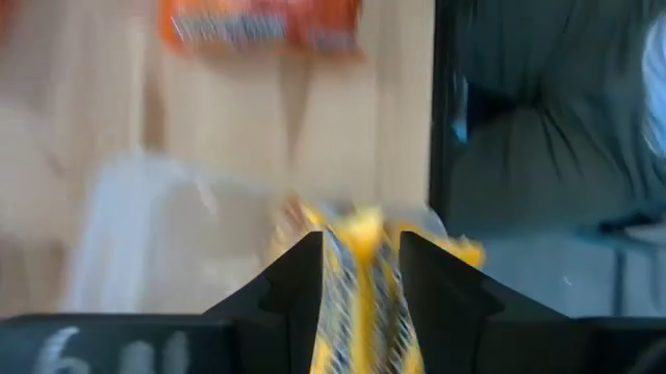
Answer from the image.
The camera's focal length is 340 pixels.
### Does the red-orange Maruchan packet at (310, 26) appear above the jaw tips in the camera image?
Yes

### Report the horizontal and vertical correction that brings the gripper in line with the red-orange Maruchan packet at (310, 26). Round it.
Left 0.03 meters, up 0.08 meters

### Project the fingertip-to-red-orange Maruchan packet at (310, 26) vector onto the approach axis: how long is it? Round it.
Roughly 0.16 meters

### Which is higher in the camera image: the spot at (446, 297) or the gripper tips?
The gripper tips

